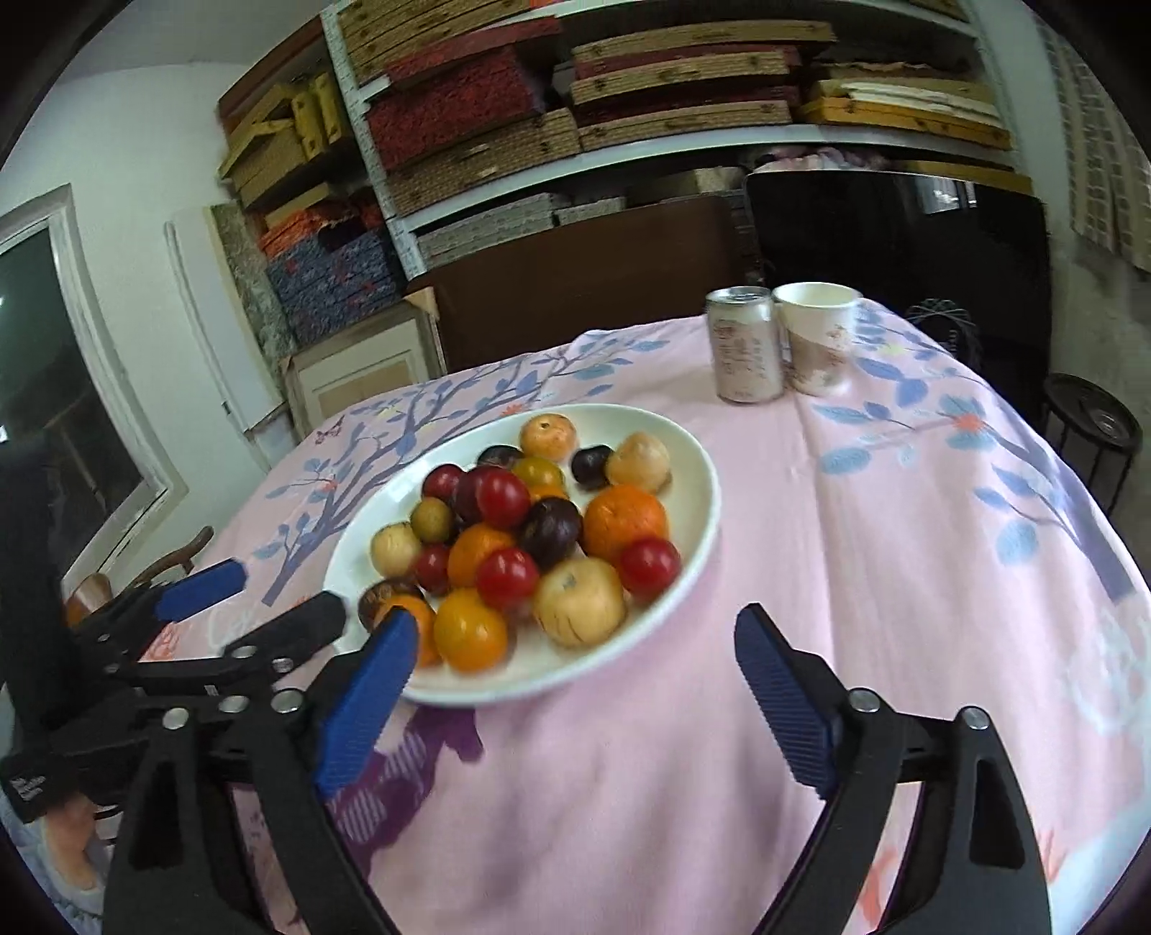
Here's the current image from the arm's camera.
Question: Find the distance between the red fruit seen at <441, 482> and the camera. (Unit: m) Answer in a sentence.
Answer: Measured from the camera, the red fruit seen at <441, 482> is 0.305 m away.

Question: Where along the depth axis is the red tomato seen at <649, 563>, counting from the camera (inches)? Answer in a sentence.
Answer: From the lens, the red tomato seen at <649, 563> is about 7.4 in away.

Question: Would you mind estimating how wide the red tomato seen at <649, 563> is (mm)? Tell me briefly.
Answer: The red tomato seen at <649, 563> measures 28 mm across.

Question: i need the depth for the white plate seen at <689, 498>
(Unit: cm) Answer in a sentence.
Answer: The z-distance from the camera to the white plate seen at <689, 498> is 25.0 cm.

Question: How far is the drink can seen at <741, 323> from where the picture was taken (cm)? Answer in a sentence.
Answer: From the viewpoint of this photo, the drink can seen at <741, 323> is 31.1 cm away.

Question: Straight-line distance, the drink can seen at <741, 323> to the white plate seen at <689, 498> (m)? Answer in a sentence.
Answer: Measured in 3D, the distance from the drink can seen at <741, 323> to the white plate seen at <689, 498> is 0.161 m.

